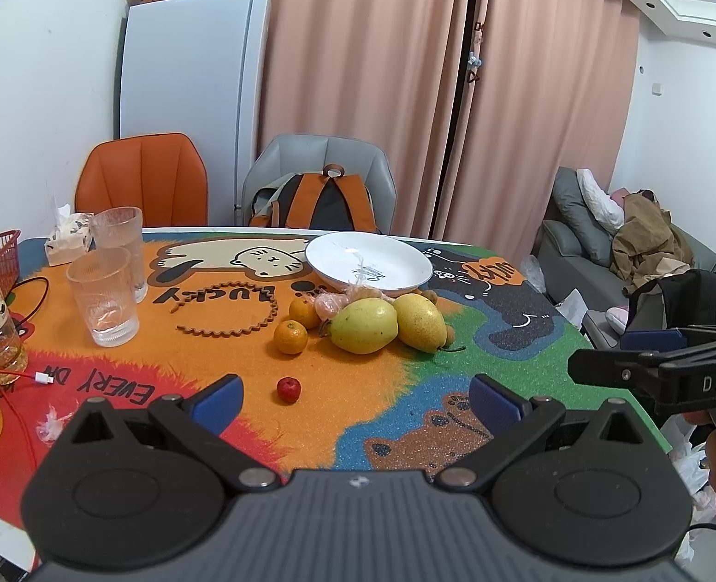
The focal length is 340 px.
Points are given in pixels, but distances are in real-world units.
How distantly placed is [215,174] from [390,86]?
97.2cm

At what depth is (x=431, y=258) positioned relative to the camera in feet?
2.231

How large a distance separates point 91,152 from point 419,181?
154.6 cm

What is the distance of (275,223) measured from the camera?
35.30 inches

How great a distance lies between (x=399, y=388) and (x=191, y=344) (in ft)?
0.813

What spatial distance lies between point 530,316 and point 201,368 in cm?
51.3

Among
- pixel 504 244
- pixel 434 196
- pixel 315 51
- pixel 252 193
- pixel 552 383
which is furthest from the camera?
pixel 504 244

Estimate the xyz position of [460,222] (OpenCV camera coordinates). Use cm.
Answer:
(60.3, -40.2, 193.5)

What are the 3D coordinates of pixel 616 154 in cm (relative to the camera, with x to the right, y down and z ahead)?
(198.6, -105.6, 191.7)

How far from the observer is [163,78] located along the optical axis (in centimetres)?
90.0

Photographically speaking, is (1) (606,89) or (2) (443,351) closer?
(2) (443,351)

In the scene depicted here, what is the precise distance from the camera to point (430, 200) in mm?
1818

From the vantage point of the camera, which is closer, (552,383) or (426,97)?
(552,383)

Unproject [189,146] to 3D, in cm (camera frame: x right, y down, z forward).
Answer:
(-58.2, -50.0, 100.9)

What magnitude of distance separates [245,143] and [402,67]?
913 millimetres

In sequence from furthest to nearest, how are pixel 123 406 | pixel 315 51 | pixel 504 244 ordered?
pixel 504 244
pixel 315 51
pixel 123 406

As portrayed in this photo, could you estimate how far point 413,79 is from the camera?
1.488 m

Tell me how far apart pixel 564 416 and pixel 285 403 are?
11.27 inches

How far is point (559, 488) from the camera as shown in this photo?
50 millimetres

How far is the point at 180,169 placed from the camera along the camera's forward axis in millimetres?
1003

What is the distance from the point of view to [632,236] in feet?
5.302

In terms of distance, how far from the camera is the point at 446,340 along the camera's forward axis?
43.0 cm
